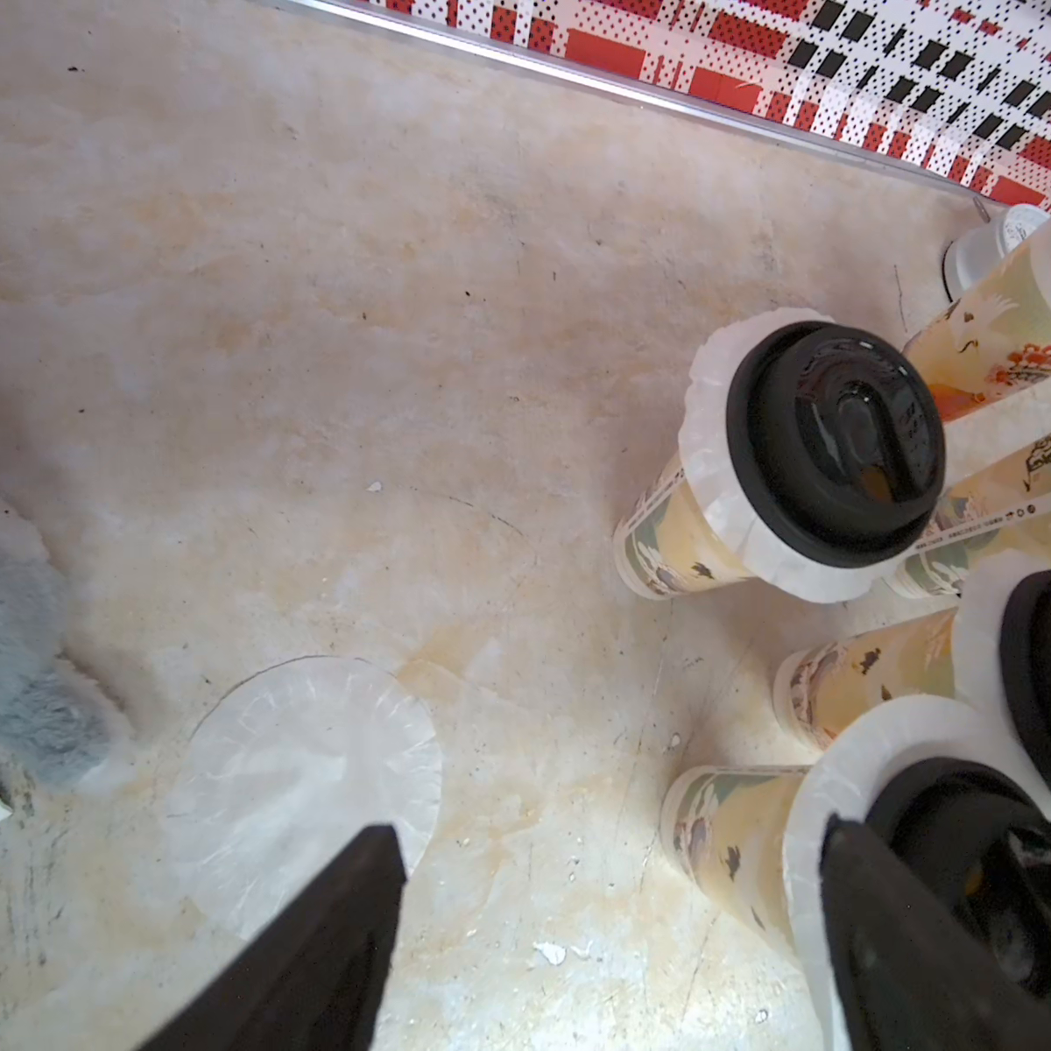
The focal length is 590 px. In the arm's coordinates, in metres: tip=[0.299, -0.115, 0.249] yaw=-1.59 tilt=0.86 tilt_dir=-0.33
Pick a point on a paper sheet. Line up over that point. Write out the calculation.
Paper sheet: pixel (700, 436)
Going straight down, the gripper lands at: (457, 775)
Gap right in the picture ≈ 0.060 m
Gap up in the picture ≈ 0.113 m
Picture right, in the arm's axes = (cos(yaw), sin(yaw)) = (cos(-1.59), sin(-1.59)) = (-0.019, -1.000)
Picture up, in the arm's axes = (-sin(yaw), cos(yaw)) = (1.000, -0.019)
Move = gap right · picture right + gap up · picture up = 0.060 · (-0.019, -1.000) + 0.113 · (1.000, -0.019) = (0.112, -0.062) m
New position = tip + move = (0.299, -0.115) + (0.112, -0.062) = (0.411, -0.177) m
Distance to move = √(0.112² + (-0.062)²) = 0.128 m
Already lined up (within 0.02 m)? 0.128 ≥ 0.02, so no
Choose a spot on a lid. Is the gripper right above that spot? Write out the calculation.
Lid: pixel (834, 445)
Going straight down, the gripper lands at: (457, 775)
Gap right in the picture ≈ 0.097 m
Gap up in the picture ≈ 0.104 m
Picture right, in the arm's axes = (cos(yaw), sin(yaw)) = (cos(-1.59), sin(-1.59)) = (-0.019, -1.000)
Picture up, in the arm's axes = (-sin(yaw), cos(yaw)) = (1.000, -0.019)
Move = gap right · picture right + gap up · picture up = 0.097 · (-0.019, -1.000) + 0.104 · (1.000, -0.019) = (0.102, -0.099) m
New position = tip + move = (0.299, -0.115) + (0.102, -0.099) = (0.401, -0.214) m
Distance to move = √(0.102² + (-0.099)²) = 0.142 m
Lined up (within 0.02 m)? 0.142 ≥ 0.02, so no
